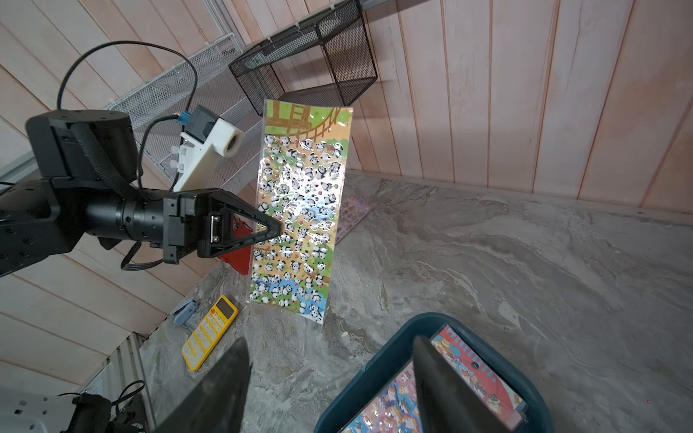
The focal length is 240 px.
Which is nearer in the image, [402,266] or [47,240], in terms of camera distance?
[47,240]

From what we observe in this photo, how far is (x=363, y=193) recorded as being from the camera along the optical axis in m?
0.683

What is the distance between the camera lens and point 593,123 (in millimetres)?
367

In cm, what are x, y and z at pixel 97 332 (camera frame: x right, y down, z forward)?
(-63.1, 30.0, 65.1)

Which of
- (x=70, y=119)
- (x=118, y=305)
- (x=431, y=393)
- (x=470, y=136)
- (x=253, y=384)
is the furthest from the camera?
(x=118, y=305)

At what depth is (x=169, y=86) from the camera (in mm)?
578

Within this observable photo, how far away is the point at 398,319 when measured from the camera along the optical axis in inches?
16.43

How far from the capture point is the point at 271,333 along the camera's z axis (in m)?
0.511

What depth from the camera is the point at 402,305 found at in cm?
43.0

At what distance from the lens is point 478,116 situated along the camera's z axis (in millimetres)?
470

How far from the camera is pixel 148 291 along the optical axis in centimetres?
71.0

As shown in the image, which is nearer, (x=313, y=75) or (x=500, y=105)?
(x=500, y=105)

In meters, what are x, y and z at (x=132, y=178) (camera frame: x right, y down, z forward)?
(-0.196, -0.032, 0.238)

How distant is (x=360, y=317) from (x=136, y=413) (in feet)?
1.667

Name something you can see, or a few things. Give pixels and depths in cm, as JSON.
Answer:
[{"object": "pink sheet", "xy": [352, 214], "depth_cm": 64.5}, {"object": "dark teal storage box", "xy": [375, 371], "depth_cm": 33.3}]

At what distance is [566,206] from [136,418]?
35.77 inches

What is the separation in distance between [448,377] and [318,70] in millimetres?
650

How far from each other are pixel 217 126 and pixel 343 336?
374 millimetres
